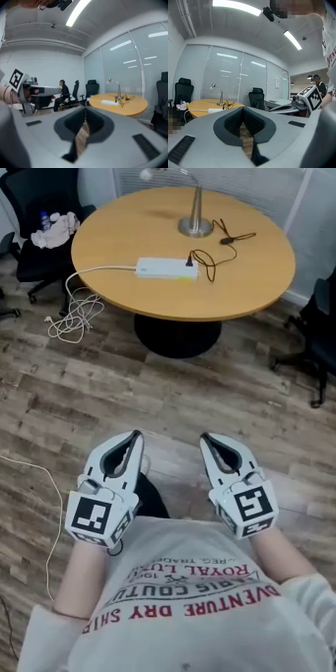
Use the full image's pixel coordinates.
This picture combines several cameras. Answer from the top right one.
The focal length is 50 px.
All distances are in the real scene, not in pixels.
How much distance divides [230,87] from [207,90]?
2.163 ft

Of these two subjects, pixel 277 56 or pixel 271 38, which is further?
pixel 277 56

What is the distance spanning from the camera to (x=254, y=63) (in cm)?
185.4

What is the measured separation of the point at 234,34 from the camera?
5.097 ft

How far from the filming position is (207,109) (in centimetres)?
48.2

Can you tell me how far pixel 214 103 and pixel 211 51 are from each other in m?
1.553

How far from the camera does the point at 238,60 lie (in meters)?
1.548

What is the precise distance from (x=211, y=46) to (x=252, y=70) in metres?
1.642

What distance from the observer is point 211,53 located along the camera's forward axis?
1.134 m

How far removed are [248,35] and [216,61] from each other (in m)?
2.015

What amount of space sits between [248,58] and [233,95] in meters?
1.369

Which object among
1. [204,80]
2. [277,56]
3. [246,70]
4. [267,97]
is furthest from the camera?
[277,56]

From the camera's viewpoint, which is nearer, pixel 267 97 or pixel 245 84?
pixel 245 84

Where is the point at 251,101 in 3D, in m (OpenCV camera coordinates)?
(0.003, 0.484, 1.384)

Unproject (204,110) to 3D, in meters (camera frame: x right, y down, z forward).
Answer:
(-0.559, 0.342, 0.426)

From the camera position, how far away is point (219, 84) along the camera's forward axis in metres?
1.227

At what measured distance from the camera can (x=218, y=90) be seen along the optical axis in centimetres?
120.7

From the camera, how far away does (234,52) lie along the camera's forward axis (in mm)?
1509

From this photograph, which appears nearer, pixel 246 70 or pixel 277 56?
pixel 246 70

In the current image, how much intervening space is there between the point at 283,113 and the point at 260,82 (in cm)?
179.1

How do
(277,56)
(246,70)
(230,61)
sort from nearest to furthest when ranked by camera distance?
(230,61)
(246,70)
(277,56)

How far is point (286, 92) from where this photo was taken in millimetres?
2922

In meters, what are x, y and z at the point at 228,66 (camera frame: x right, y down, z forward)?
(-0.700, -0.534, 1.379)
